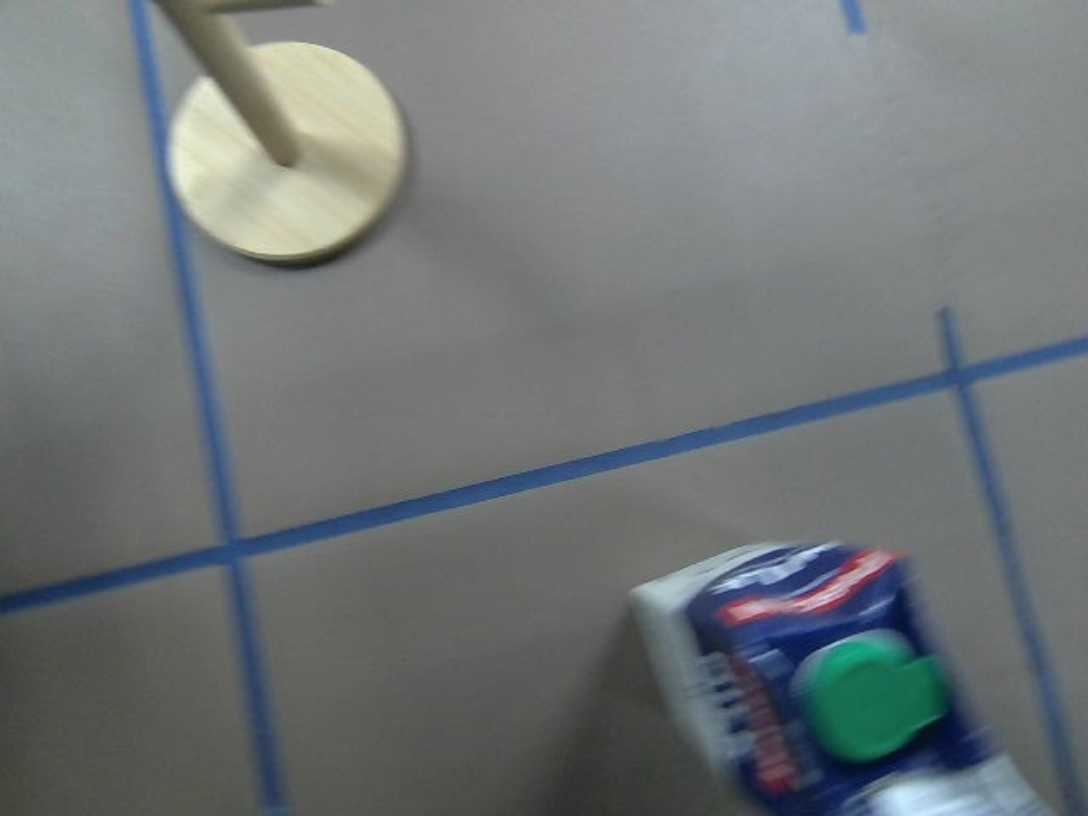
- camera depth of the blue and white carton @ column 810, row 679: 23 centimetres
